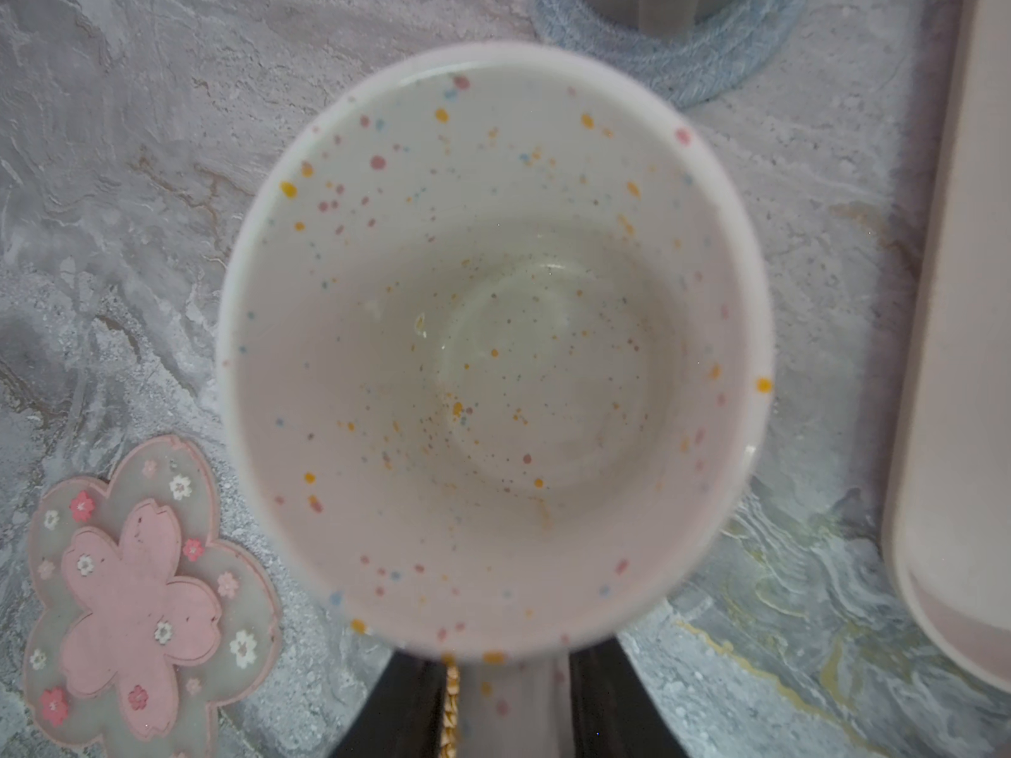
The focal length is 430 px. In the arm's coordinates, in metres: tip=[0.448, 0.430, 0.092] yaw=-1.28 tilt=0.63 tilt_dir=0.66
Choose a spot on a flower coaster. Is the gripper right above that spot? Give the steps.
Flower coaster: at (154, 638)
Where the gripper would land: (500, 612)
Error right in the picture ≈ -0.188 m
Error up in the picture ≈ -0.055 m
Picture right, in the arm's axes = (cos(yaw), sin(yaw)) = (cos(-1.28), sin(-1.28)) = (0.287, -0.958)
Picture up, in the arm's axes = (-sin(yaw), cos(yaw)) = (0.958, 0.287)
Move = error right · picture right + error up · picture up = -0.188 · (0.287, -0.958) + (-0.055) · (0.958, 0.287) = (-0.107, 0.164) m
Target = tip + move = (0.448, 0.430) + (-0.107, 0.164) = (0.341, 0.594) m
Distance to move = √((-0.107)² + 0.164²) = 0.196 m
Lined up (within 0.02 m)? 0.196 ≥ 0.02, so no
